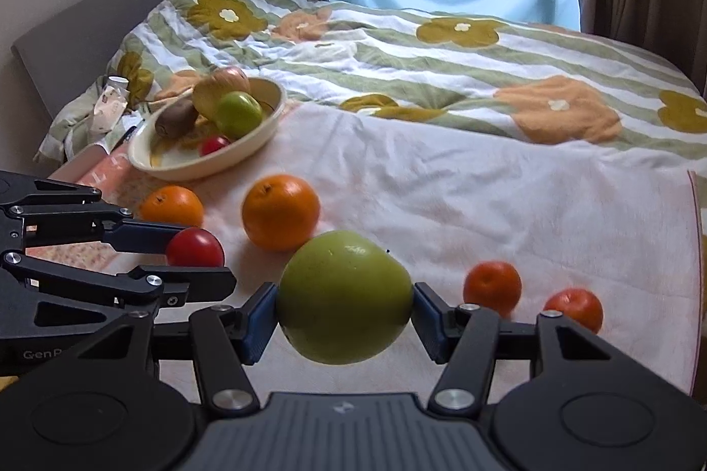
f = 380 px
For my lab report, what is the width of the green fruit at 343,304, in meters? Around 0.045 m.
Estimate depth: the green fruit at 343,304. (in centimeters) Around 11.7 cm.
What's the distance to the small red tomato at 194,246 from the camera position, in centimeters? Around 17.9 cm.
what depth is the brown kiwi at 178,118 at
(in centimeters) Around 42.7 cm.
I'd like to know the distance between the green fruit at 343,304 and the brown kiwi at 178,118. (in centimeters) Around 39.3 cm.
